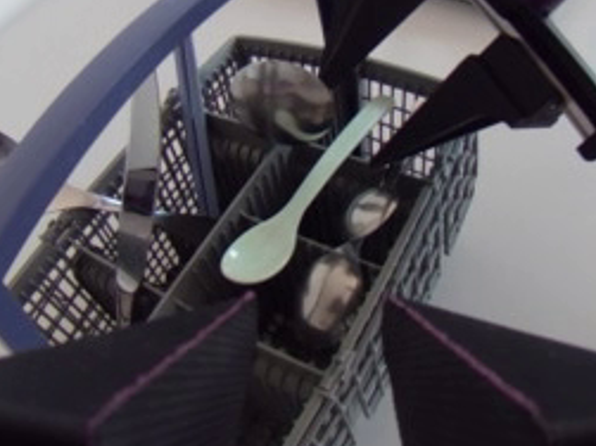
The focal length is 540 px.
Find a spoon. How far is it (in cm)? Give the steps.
Pixel: (279, 96)
Endpoints: (279, 137), (285, 63)
Size in the image = sqrt((285 - 279)^2 + (137 - 63)^2) = 74 px
True size ≈ 3.7 cm
Distance = focal length * true size / size in the image = 540 * 3.7 / 74 = 27.0 cm
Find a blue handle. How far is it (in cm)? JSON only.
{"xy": [51, 148], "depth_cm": 13.1}
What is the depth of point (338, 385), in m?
0.193
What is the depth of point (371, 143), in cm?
28.3
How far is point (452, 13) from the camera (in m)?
0.518
